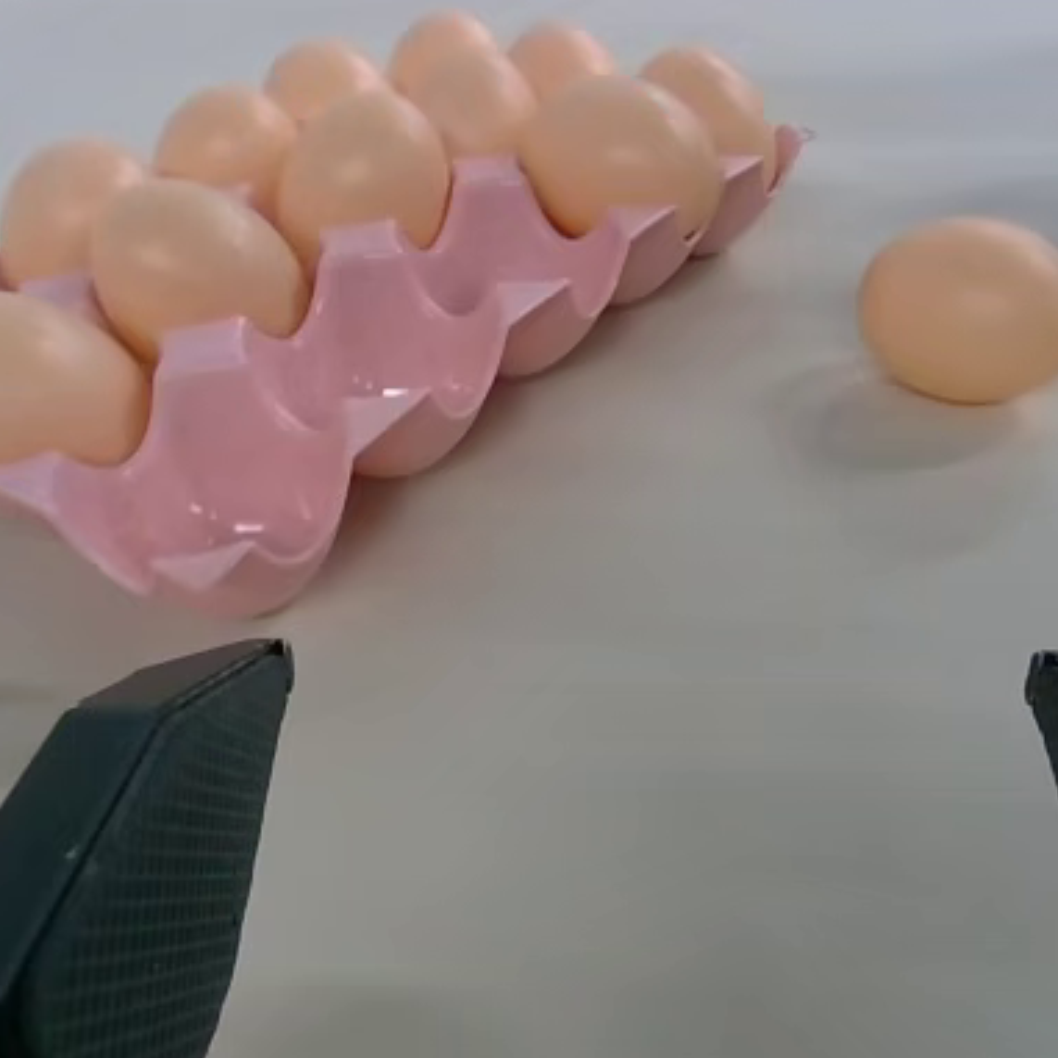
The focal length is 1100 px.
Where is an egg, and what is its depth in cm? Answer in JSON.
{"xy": [615, 143], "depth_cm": 25.2}
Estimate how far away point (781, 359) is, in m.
0.26
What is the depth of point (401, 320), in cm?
22.0
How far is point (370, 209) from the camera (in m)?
0.23
